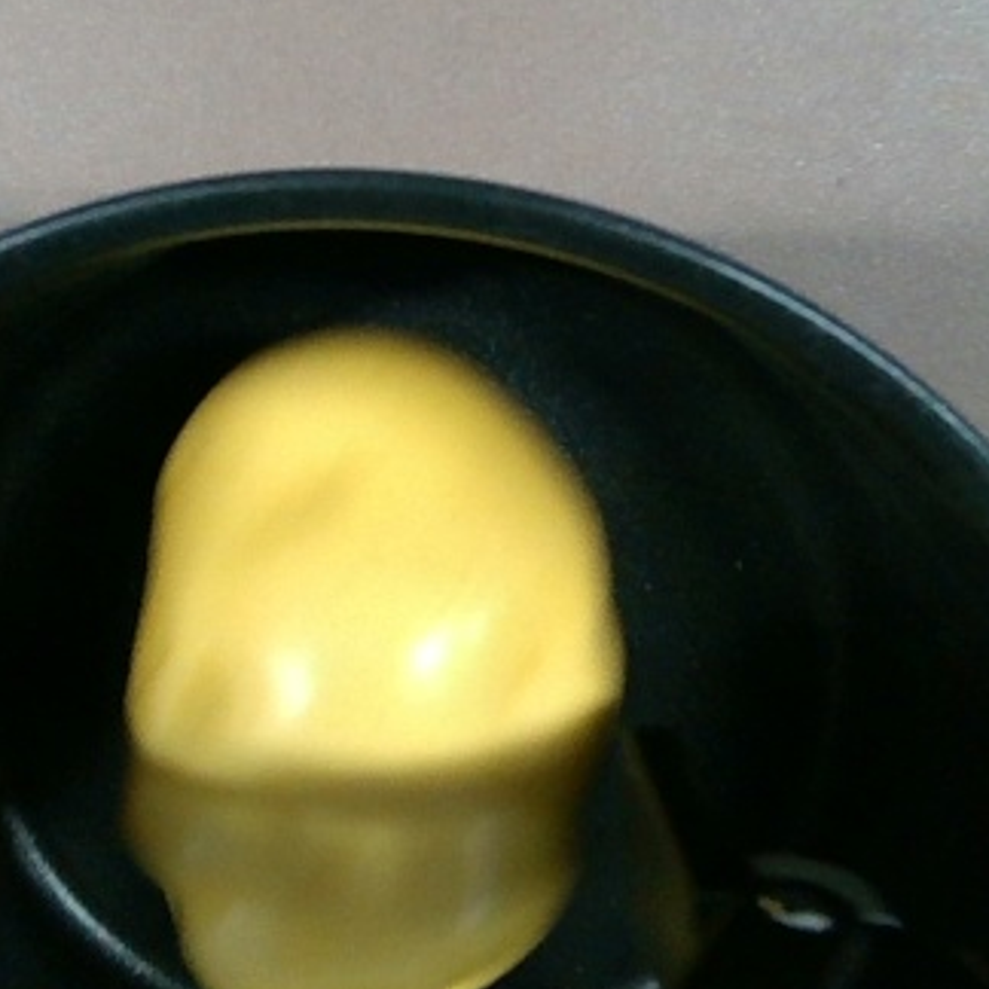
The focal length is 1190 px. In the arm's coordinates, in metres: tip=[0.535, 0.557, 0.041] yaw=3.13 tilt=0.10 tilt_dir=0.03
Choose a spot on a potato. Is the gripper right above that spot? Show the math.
Potato: pixel (373, 636)
Where the gripper would land: (308, 761)
Offset right in the picture ≈ 0.013 m
Offset up in the picture ≈ 0.031 m
Picture right, in the arm's axes = (cos(yaw), sin(yaw)) = (cos(3.13), sin(3.13)) = (-1.000, 0.012)
Picture up, in the arm's axes = (-sin(yaw), cos(yaw)) = (-0.012, -1.000)
Move = offset right × picture right + offset up × picture up = 0.013 × (-1.000, 0.012) + 0.031 × (-0.012, -1.000) = (-0.013, -0.031) m
Goal = tip + move = (0.535, 0.557) + (-0.013, -0.031) = (0.522, 0.526) m
Distance to move = √((-0.013)² + (-0.031)²) = 0.034 m
Lined up (within 0.02 m)? 0.034 ≥ 0.02, so no
